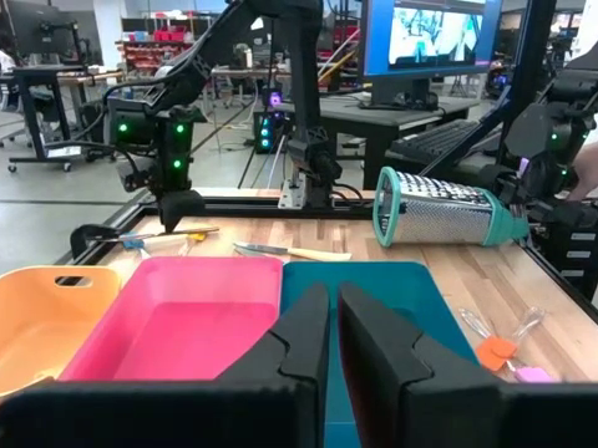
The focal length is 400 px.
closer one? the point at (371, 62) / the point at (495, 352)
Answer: point at (495, 352)
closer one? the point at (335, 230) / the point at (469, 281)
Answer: point at (469, 281)
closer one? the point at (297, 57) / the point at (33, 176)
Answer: point at (297, 57)
